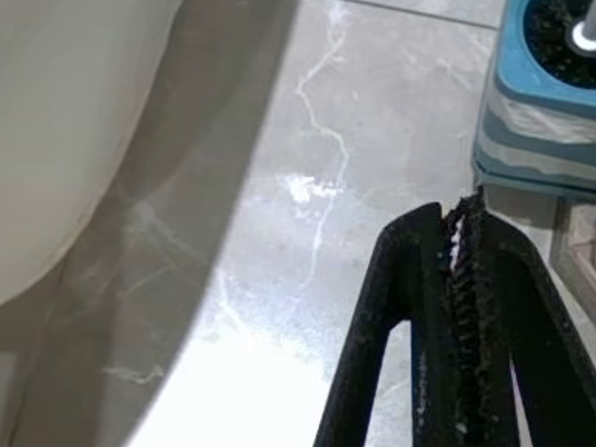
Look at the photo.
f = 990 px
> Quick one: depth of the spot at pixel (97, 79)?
The distance from the camera to the spot at pixel (97, 79) is 25.6in.
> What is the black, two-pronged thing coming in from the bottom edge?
It looks like the gripper that the camera is mounted with.
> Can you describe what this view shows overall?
The camera looks down at a shiny grey tiled floor with white marble-like veins and a bright reflection. A smooth, curved white object stands at the left, and part of a blue container is at the upper right. Black gripper fingers reach in from the bottom right.
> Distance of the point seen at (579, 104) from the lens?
The point seen at (579, 104) sits 21.1in from the camera.
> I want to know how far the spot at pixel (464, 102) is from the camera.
Measured from the camera, the spot at pixel (464, 102) is 28.1in away.
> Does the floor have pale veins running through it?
Yes, whitish marble-like veins.
